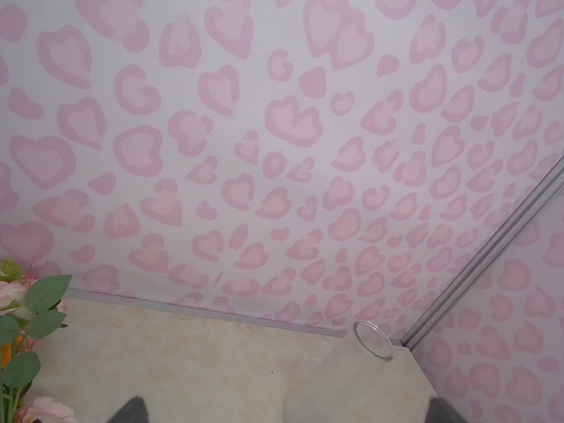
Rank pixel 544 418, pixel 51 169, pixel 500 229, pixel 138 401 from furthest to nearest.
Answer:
pixel 500 229 → pixel 544 418 → pixel 51 169 → pixel 138 401

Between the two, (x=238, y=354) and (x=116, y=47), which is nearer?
(x=116, y=47)

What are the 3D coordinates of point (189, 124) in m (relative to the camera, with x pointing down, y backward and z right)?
(-0.115, -0.484, -0.133)

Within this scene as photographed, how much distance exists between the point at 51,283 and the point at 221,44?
0.347 m

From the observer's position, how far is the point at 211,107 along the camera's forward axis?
481mm

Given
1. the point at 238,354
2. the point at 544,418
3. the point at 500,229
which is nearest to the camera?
the point at 238,354

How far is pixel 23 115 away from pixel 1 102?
0.024 metres

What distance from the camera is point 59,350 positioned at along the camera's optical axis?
1.478ft

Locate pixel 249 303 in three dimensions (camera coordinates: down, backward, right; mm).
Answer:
(180, -692, -69)

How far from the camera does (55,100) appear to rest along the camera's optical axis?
422 mm

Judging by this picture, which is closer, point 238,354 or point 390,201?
point 238,354

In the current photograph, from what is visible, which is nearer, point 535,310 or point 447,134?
point 447,134

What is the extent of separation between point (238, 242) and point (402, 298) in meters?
0.470

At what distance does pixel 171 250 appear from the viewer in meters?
0.576

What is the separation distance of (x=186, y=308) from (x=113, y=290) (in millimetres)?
130

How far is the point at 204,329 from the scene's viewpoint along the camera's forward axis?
0.598m

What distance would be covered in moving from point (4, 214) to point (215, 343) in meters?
0.363

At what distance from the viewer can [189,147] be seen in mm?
500

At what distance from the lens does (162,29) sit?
0.420 meters

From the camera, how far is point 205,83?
46.4cm

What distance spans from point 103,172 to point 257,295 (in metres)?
0.362

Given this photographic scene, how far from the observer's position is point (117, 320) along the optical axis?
1.736 ft

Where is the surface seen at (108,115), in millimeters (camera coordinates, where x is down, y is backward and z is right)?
(-117, -448, -228)
